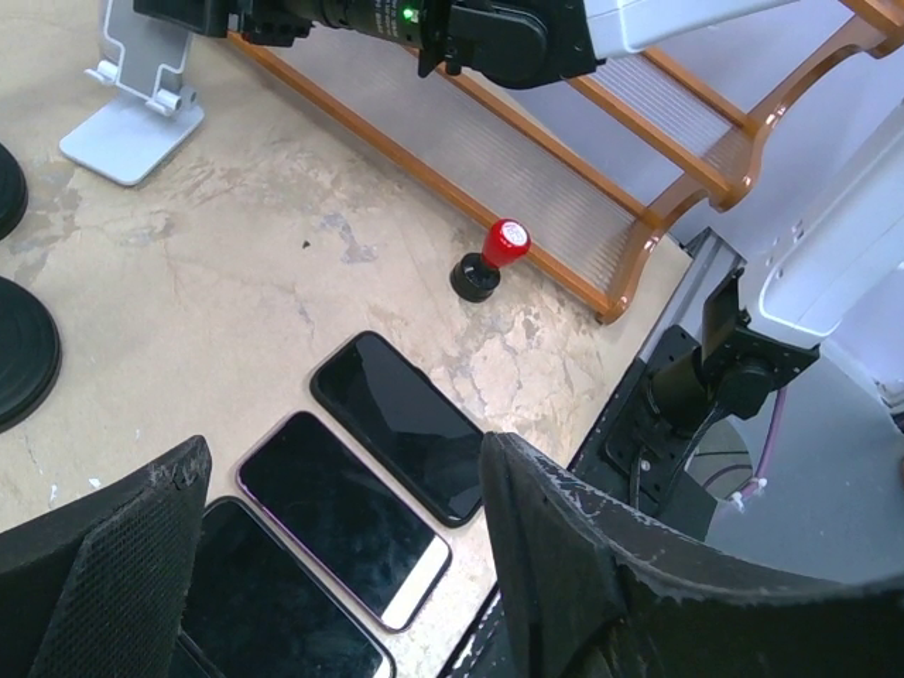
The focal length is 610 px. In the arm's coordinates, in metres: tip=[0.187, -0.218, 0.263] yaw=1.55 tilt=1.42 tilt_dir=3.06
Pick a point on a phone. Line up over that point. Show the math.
Phone: pixel (360, 533)
Where the gripper would land: (222, 613)
Offset right in the image ≈ 0.081 m
Offset up in the image ≈ 0.054 m
Image right, in the arm's axes = (cos(yaw), sin(yaw)) = (cos(1.55), sin(1.55)) = (0.021, 1.000)
Image up, in the arm's axes = (-sin(yaw), cos(yaw)) = (-1.000, 0.021)
Move = offset right × image right + offset up × image up = 0.081 × (0.021, 1.000) + 0.054 × (-1.000, 0.021) = (-0.052, 0.082) m
New position = tip + move = (0.187, -0.218) + (-0.052, 0.082) = (0.135, -0.136) m
Length of the move = √((-0.052)² + 0.082²) = 0.097 m
Lined up before moving (within 0.02 m)? 0.097 ≥ 0.02, so no
